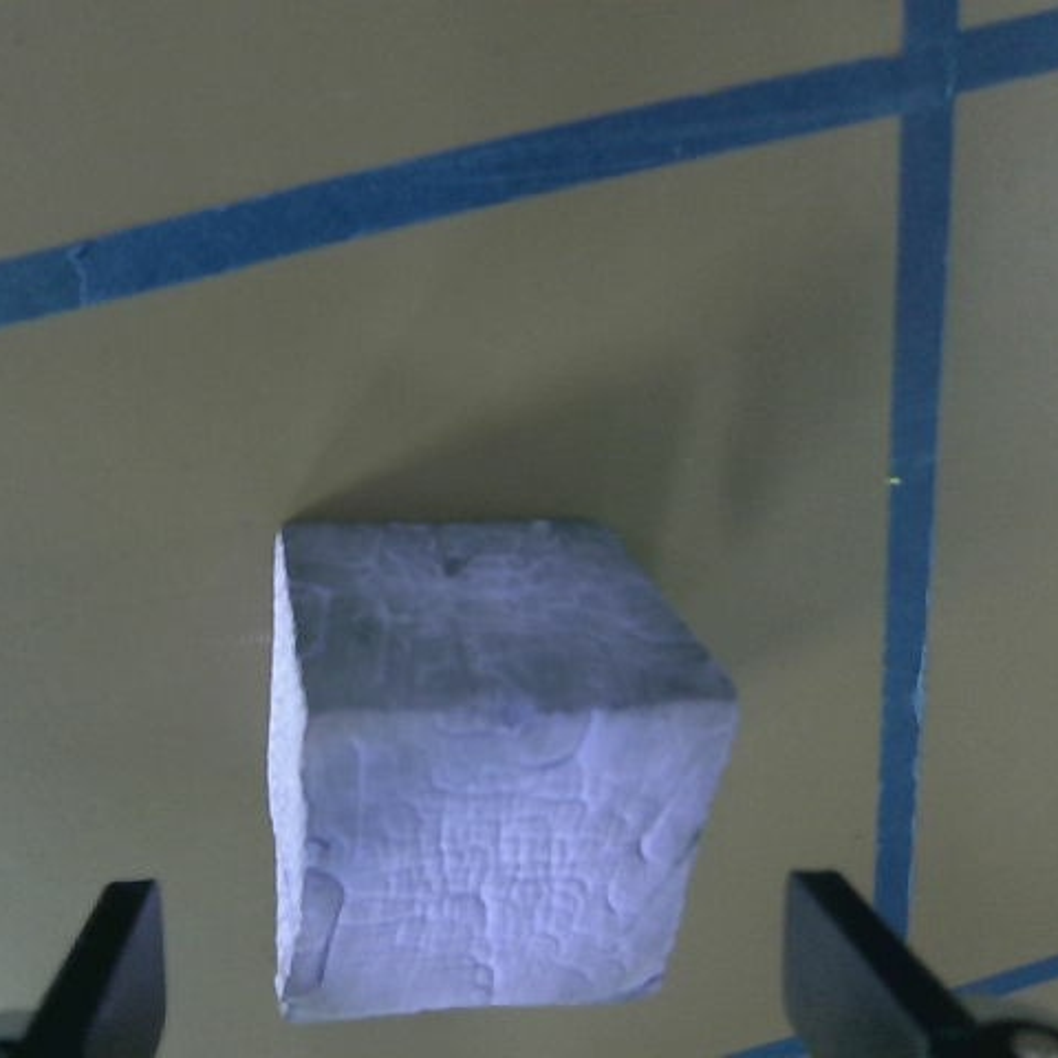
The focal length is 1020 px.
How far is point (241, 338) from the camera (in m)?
0.170
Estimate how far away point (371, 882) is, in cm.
14.5
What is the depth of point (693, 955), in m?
0.254
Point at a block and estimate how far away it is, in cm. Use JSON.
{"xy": [479, 761], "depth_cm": 13.9}
